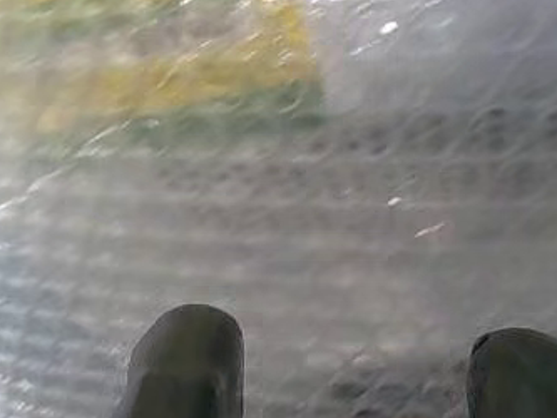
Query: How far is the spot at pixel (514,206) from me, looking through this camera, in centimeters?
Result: 11.8 cm
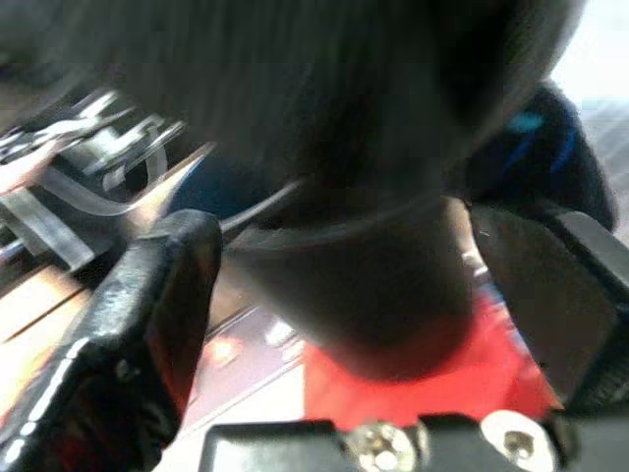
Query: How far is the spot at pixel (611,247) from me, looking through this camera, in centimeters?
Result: 6.6 cm
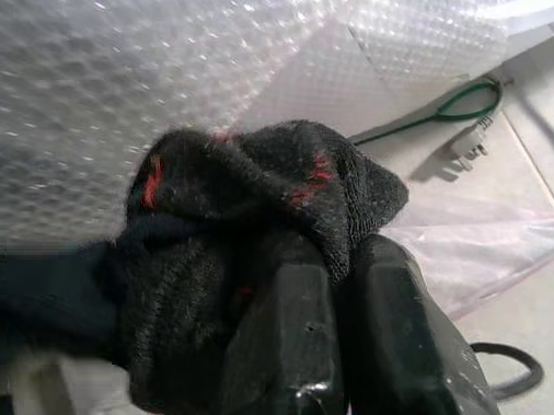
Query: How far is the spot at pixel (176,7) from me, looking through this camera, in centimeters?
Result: 15.7 cm
